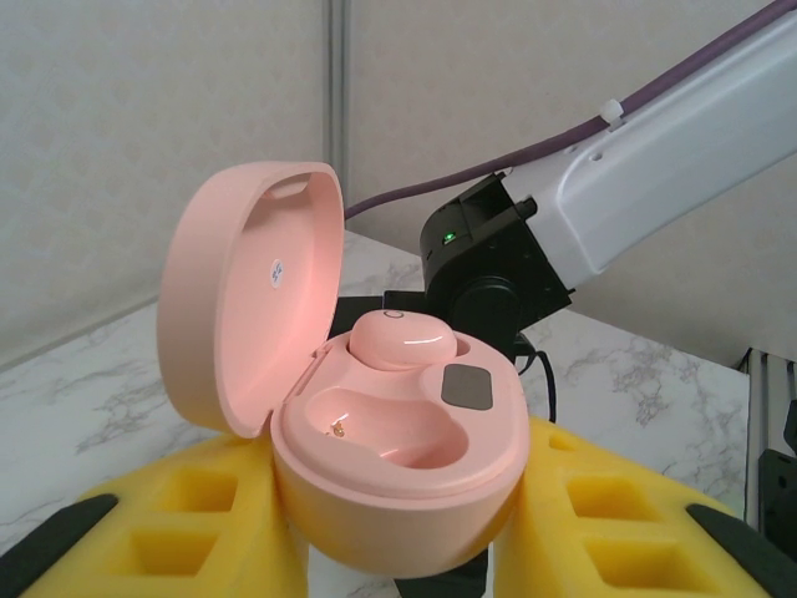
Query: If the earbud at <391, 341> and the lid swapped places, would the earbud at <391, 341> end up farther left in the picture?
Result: yes
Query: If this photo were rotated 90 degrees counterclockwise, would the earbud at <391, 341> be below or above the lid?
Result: above
